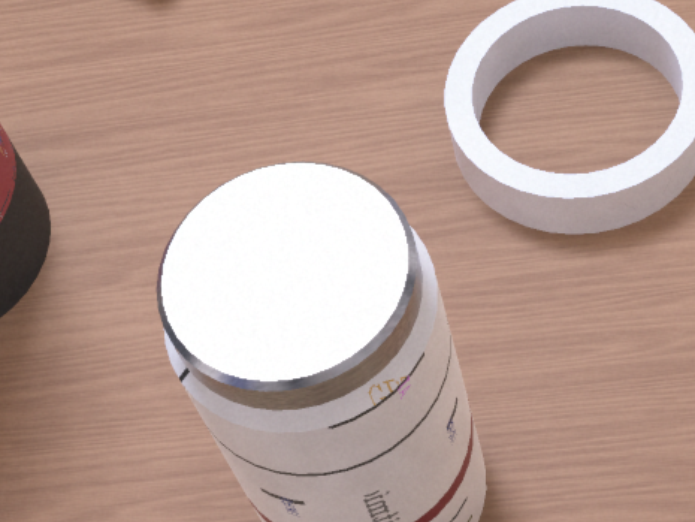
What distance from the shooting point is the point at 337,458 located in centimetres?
44.2

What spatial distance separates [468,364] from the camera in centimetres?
57.4

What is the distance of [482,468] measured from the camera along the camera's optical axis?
0.533 metres

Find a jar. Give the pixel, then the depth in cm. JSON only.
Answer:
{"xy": [326, 373], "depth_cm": 41.2}

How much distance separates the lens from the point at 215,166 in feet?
2.092

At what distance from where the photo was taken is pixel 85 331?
609 mm

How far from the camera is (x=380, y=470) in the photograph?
1.497 ft

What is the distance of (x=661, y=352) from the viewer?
1.848 feet

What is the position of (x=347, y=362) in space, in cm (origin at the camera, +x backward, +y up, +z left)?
(-41.3, -2.6, 0.0)

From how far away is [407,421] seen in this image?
44.5 centimetres
